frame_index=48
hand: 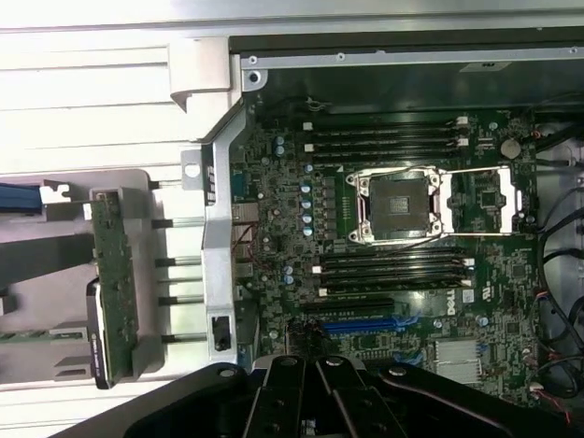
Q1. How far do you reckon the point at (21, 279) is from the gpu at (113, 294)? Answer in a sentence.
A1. distance from the point at (21, 279) to the gpu at (113, 294) is roughly 6.9 cm

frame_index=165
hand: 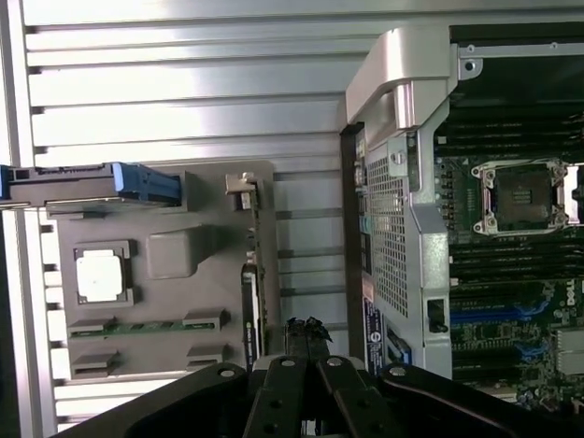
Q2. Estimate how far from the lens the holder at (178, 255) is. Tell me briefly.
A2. The holder at (178, 255) sits 22.9 cm from the camera.

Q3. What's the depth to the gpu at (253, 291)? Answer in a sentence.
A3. In this image, the depth of the gpu at (253, 291) is roughly 29.6 cm.

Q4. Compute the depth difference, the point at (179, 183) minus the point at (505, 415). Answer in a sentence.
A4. The front-to-back separation from the point at (505, 415) back to the point at (179, 183) is 24.9 cm.

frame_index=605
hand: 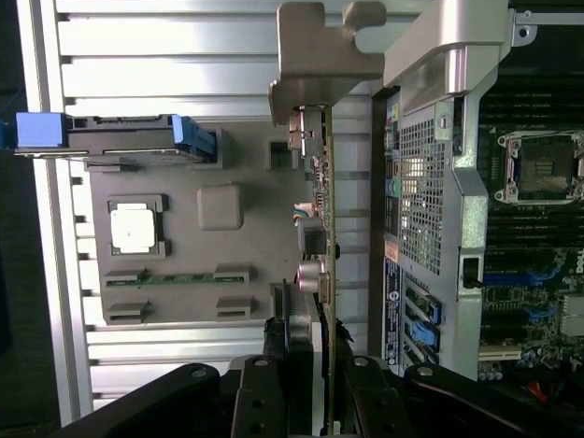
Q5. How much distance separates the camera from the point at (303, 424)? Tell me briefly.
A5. The scene depth at the point at (303, 424) is 11.9 cm.

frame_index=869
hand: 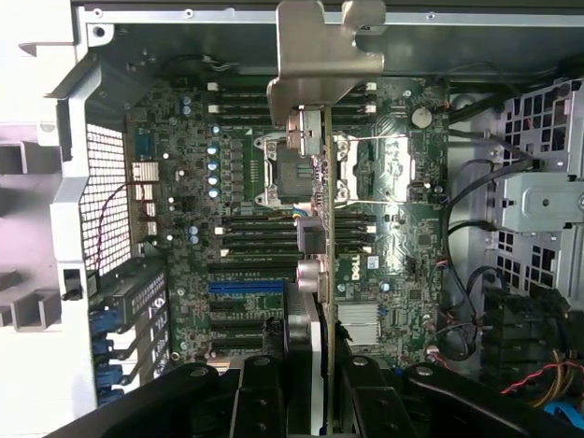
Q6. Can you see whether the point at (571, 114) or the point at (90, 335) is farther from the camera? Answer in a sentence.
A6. Of the two, the point at (571, 114) and the point at (90, 335), the farther is the point at (571, 114).

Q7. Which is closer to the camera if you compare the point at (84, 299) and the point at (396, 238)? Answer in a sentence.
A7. Depth-wise, of the point at (84, 299) and the point at (396, 238), the nearer is the point at (84, 299).

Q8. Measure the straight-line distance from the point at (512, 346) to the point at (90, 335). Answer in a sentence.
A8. The vector from the point at (512, 346) to the point at (90, 335) has a length of 33.4 cm.

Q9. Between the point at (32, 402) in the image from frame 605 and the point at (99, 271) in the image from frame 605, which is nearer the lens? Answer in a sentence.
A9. Of the point at (99, 271) in the image from frame 605 and the point at (32, 402) in the image from frame 605, the camera is closer to the point at (99, 271) in the image from frame 605.

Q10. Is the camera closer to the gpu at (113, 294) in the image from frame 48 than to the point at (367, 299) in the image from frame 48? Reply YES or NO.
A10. YES

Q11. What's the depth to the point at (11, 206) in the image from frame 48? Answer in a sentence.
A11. From where the picture was taken, the point at (11, 206) in the image from frame 48 is about 29.0 cm away.

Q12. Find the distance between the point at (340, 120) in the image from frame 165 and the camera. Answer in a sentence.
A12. Relative to the camera, the point at (340, 120) in the image from frame 165 sits at a depth of 35.6 cm.

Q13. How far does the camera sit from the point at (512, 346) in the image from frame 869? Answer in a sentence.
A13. The z-distance from the camera to the point at (512, 346) in the image from frame 869 is 31.9 cm.

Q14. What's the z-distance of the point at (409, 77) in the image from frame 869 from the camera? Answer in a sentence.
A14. Seen from the camera, the point at (409, 77) in the image from frame 869 lies at a depth of 35.8 cm.

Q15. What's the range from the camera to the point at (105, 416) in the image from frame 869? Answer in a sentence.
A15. Along the camera's viewing axis, the point at (105, 416) in the image from frame 869 is 7.9 cm out.

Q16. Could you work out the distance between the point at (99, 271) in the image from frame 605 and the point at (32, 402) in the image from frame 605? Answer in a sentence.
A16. Going straight from the point at (99, 271) in the image from frame 605 to the point at (32, 402) in the image from frame 605 covers 135.0 cm.

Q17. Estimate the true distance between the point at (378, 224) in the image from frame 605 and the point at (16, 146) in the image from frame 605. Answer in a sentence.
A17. A straight line from the point at (378, 224) in the image from frame 605 to the point at (16, 146) in the image from frame 605 would be 30.7 cm long.

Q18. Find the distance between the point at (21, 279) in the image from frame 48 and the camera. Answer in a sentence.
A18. The depth of the point at (21, 279) in the image from frame 48 is 25.7 cm.

